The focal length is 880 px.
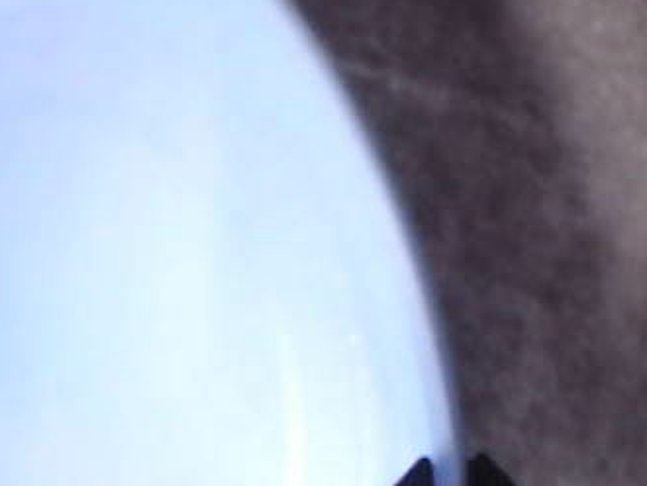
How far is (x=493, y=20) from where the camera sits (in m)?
0.124

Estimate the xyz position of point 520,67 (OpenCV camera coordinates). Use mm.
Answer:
(27, -25, 122)

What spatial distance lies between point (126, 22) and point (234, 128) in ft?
0.083

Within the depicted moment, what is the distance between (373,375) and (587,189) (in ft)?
0.140

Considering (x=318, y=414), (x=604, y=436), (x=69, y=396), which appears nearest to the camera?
(x=604, y=436)

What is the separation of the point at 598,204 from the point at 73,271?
0.097m

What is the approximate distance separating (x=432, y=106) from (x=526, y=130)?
0.62 inches

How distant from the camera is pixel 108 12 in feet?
0.496

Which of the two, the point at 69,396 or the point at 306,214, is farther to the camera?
the point at 69,396

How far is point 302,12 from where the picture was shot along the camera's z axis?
144 mm

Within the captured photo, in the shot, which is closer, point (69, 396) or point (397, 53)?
point (397, 53)

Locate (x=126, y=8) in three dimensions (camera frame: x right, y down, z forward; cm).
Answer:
(-3.1, -3.7, 14.9)

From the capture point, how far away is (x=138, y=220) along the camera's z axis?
15.8 cm

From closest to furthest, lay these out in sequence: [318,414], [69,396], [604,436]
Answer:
[604,436], [318,414], [69,396]

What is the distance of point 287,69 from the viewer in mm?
136

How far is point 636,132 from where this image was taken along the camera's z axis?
11.3cm

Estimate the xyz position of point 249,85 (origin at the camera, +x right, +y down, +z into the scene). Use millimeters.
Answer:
(-11, -24, 140)

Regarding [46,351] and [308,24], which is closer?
[308,24]

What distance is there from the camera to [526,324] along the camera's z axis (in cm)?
12.5

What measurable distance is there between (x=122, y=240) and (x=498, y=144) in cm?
7.0

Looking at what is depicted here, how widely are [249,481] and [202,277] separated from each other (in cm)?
3.5

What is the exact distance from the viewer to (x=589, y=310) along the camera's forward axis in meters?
0.119

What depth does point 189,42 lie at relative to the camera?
14.4cm
